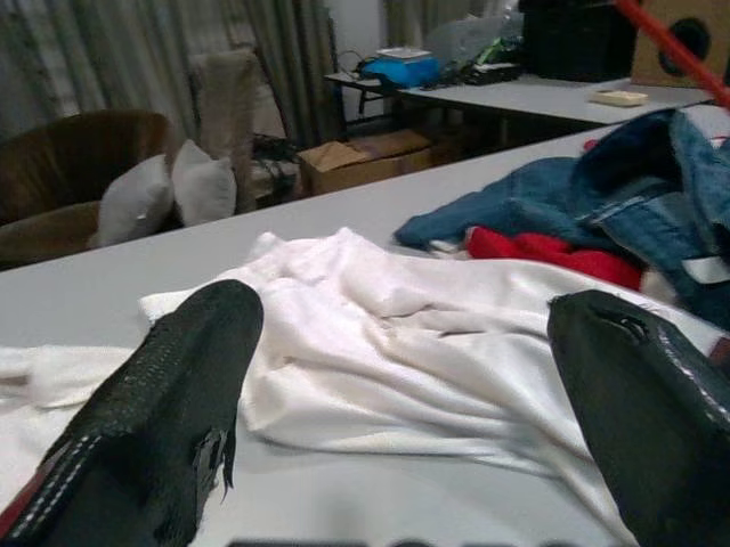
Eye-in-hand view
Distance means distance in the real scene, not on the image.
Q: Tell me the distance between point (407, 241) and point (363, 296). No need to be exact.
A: Roughly 12 centimeters
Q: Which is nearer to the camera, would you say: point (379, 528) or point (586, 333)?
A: Point (586, 333)
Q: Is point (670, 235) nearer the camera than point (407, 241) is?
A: Yes
